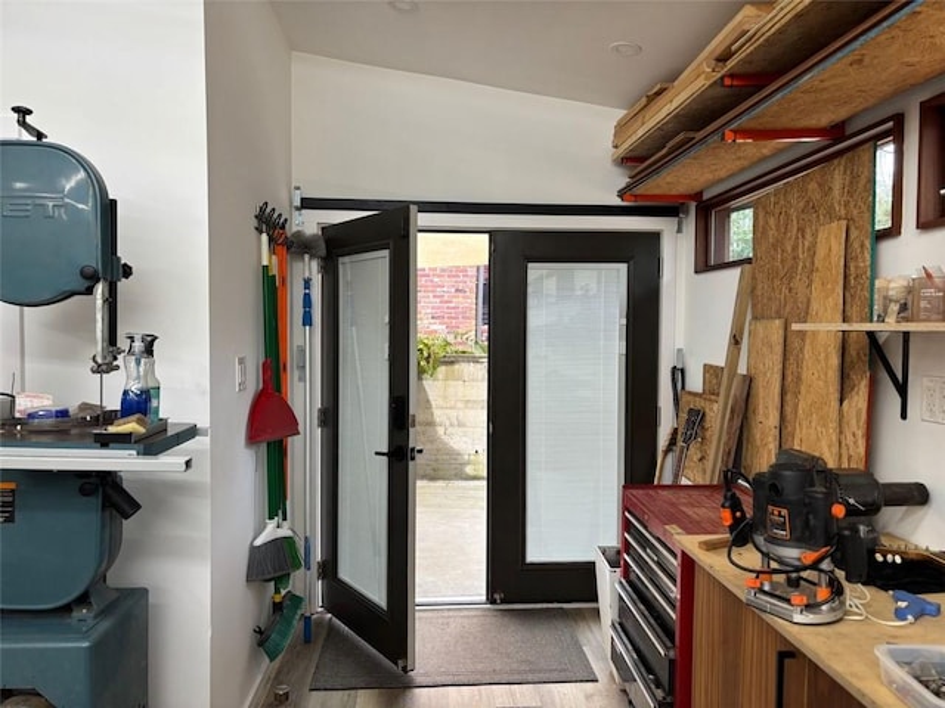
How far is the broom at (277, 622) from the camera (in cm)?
246.7
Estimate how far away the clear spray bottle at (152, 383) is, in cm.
162.7
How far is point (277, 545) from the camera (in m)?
2.36
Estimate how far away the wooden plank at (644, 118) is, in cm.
273.0
